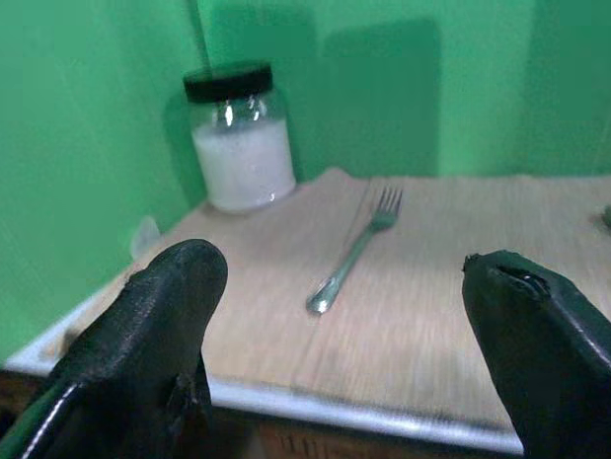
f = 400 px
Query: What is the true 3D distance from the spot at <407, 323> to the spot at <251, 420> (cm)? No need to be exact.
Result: 12
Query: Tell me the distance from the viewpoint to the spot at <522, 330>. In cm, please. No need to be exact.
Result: 8
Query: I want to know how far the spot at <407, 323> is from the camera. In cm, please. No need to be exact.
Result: 29
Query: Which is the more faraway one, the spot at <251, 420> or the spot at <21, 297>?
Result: spot at <21, 297>
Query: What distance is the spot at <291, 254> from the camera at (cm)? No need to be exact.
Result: 38
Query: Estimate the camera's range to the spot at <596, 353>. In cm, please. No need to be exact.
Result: 6
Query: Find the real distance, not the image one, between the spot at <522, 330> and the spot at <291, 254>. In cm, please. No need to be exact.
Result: 31
